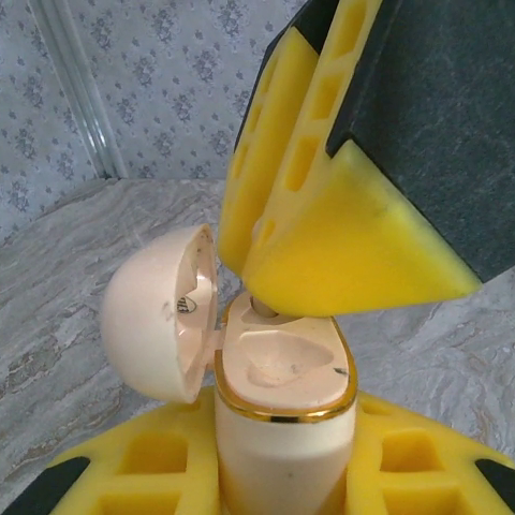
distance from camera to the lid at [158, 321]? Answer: 6.9 cm
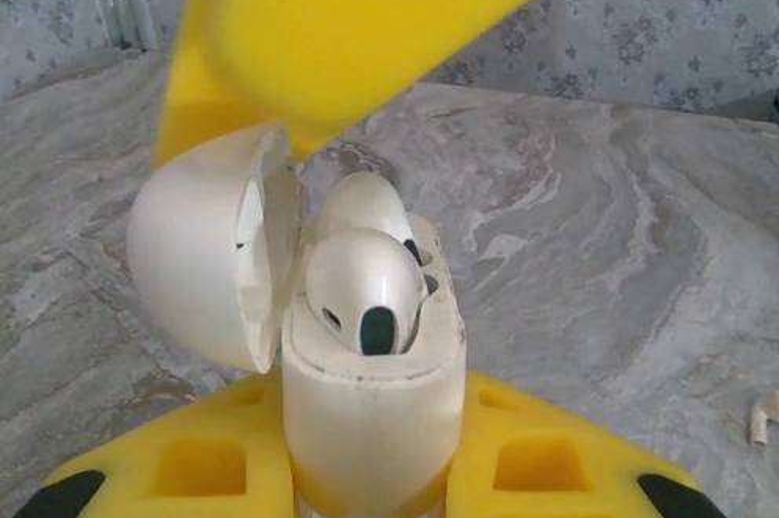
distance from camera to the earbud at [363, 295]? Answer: 6.2 cm
